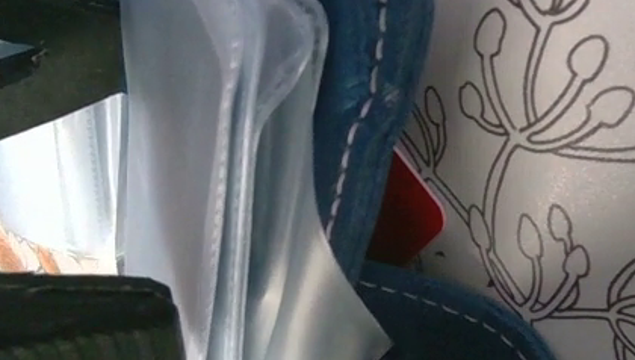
Input: Find the depth of pixel (x=600, y=41). In mm, please.
Output: Approx. 58 millimetres
Input: Find the depth of pixel (x=493, y=221). In mm, please.
Output: Approx. 76 millimetres
Input: Find the depth of pixel (x=333, y=108). In mm, please.
Output: Approx. 78 millimetres
